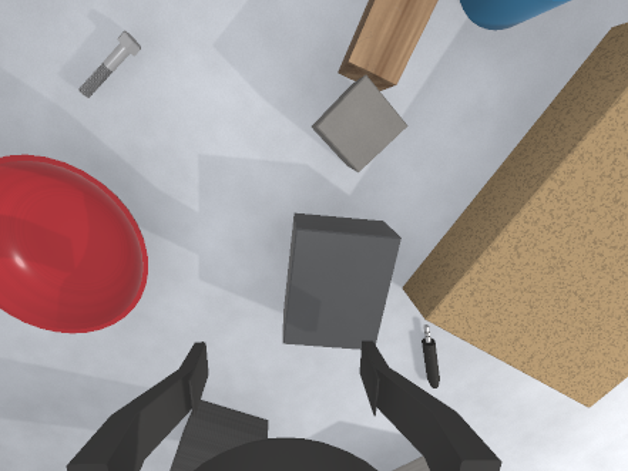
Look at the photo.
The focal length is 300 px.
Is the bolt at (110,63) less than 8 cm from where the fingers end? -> no
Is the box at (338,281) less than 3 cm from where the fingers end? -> no
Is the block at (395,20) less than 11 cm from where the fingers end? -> no
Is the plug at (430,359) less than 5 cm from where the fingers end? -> no
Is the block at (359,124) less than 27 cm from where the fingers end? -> yes
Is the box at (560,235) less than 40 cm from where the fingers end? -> yes
